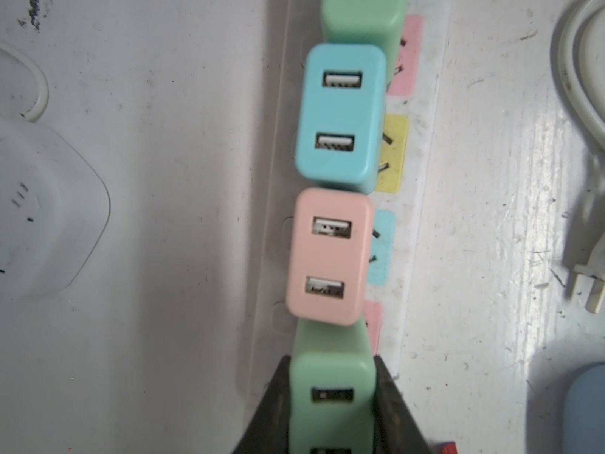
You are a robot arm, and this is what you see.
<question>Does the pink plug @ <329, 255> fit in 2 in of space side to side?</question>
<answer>Yes.</answer>
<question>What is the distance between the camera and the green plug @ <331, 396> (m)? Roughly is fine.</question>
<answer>0.08 m.</answer>
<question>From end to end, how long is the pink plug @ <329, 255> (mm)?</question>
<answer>40 mm.</answer>
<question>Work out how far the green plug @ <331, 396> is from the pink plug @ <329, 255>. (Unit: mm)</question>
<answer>39 mm.</answer>
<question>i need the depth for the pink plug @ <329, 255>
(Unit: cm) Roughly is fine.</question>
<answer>8 cm.</answer>
